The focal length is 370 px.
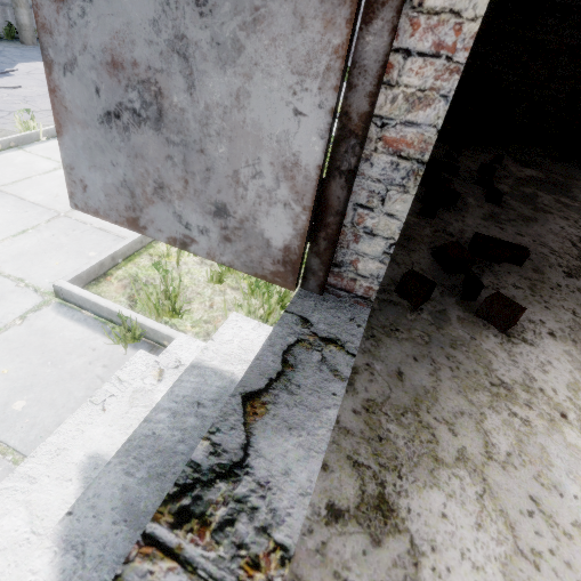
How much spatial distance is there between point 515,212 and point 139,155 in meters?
2.55

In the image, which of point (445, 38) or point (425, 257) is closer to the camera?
point (445, 38)

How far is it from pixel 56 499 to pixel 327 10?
1.80m

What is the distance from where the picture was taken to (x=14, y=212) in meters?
3.70

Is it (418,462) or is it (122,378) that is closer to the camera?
(418,462)

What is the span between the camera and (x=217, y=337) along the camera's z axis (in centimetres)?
164

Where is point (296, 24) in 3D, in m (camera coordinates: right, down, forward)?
(0.02, -0.75, 0.98)

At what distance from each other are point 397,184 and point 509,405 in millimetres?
800

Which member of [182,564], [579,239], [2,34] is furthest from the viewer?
[2,34]

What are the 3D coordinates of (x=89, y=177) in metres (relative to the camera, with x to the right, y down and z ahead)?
(-0.89, -0.50, 1.56)

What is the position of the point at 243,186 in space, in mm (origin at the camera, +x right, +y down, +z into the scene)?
(-173, -386, 1314)

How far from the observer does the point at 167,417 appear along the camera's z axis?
51.6 inches

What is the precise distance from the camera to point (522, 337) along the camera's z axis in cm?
152

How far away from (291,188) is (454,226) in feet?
4.76

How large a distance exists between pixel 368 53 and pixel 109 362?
2.40 m

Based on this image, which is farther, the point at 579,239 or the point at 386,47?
the point at 579,239

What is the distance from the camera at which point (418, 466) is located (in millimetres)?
1007

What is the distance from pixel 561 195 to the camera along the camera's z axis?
3.18m

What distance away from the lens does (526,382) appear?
1.32 meters

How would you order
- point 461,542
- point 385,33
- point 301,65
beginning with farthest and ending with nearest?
point 301,65 > point 385,33 > point 461,542

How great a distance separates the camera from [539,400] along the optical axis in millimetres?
1265

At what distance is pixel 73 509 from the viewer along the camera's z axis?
1054mm

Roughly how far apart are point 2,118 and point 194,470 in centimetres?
748
